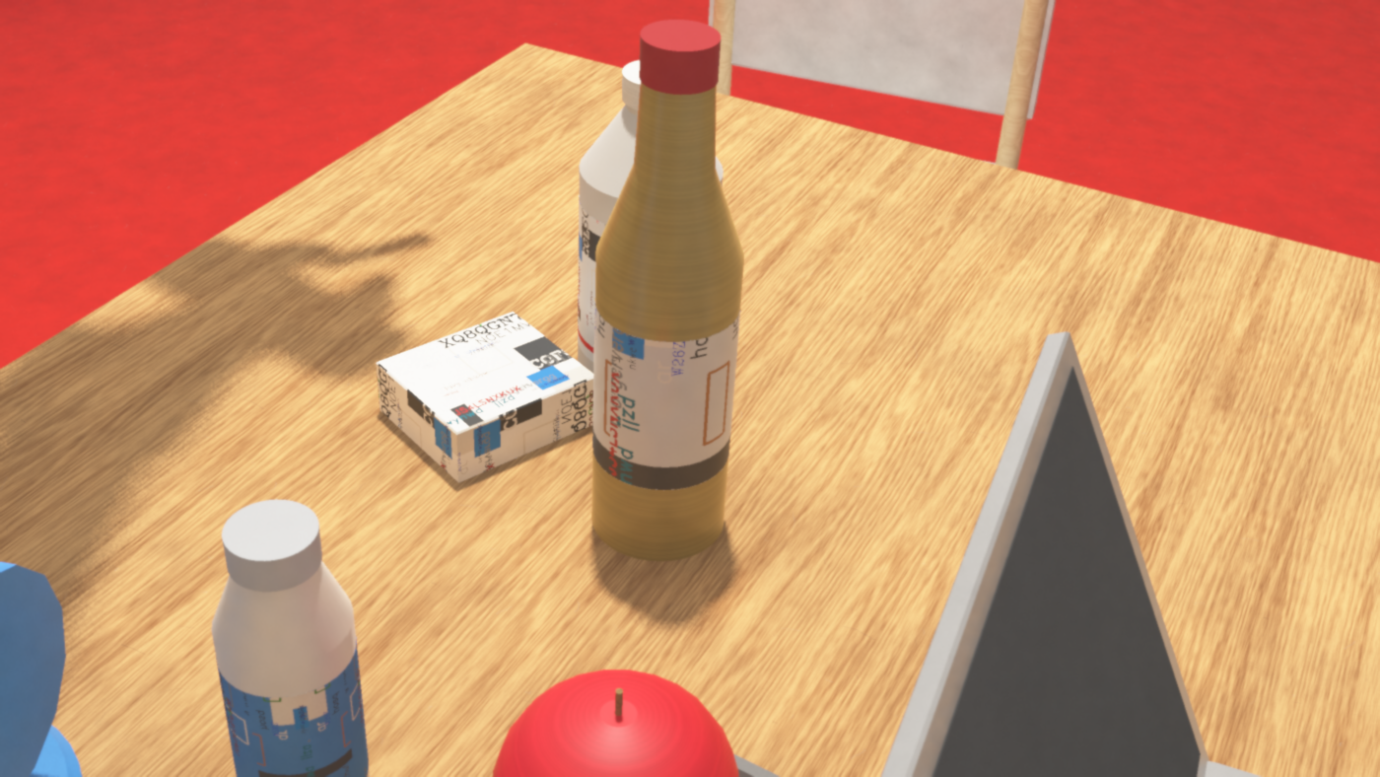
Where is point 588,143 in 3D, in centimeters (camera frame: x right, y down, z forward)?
(-6.6, -15.9, 101.9)

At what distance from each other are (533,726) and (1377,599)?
1.298 feet

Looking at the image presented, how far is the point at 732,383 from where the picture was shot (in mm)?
659

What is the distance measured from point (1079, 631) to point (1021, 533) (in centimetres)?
5.2

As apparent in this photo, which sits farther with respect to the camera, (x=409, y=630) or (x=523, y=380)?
(x=523, y=380)

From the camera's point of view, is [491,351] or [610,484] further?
[491,351]

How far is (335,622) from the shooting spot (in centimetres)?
51.3

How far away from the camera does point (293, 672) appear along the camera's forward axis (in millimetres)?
506

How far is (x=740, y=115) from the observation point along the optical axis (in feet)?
3.492

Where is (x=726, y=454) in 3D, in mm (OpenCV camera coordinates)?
(16, 28, 680)

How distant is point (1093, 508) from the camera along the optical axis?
513 mm

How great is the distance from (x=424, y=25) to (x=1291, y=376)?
9.369 feet

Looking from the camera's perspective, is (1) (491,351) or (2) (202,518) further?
(1) (491,351)

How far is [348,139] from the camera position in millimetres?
2961

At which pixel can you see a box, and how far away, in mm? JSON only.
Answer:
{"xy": [486, 394], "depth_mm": 734}

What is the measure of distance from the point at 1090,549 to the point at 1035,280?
1.382ft

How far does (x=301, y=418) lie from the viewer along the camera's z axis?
2.497 feet

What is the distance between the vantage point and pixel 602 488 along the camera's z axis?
2.236 ft
